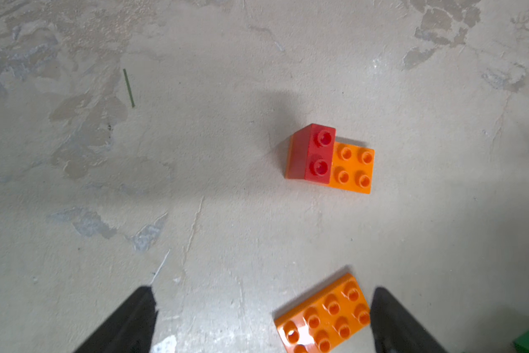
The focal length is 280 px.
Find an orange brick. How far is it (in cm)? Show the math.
Pixel: (331, 315)
Opposite edges: (285, 347), (363, 296)
Size in the image = √((363 - 285)² + (347 - 296)²) = 93 px
Actual size ≈ 6.2 cm
Distance = focal length · actual size / size in the image = 280 · 6.2 / 93 = 18.7 cm
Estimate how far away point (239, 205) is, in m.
0.199
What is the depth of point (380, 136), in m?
0.221
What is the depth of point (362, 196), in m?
0.213
